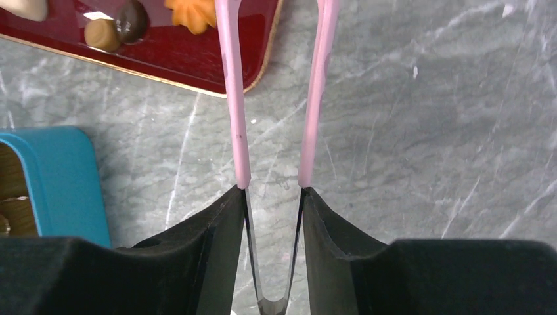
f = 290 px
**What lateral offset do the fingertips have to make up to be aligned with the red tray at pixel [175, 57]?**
I'd say 8.0 centimetres to the left.

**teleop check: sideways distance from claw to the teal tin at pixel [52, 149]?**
16.3 centimetres to the left, more or less.

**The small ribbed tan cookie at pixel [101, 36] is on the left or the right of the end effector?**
Left, as far as I can tell.

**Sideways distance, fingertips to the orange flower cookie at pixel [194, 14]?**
6.0 centimetres to the left, approximately.

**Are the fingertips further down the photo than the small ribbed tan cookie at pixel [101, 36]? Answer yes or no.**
Yes.

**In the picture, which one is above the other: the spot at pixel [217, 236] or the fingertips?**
The fingertips appear above the spot at pixel [217, 236] in the picture.

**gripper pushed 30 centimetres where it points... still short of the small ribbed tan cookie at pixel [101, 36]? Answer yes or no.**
no

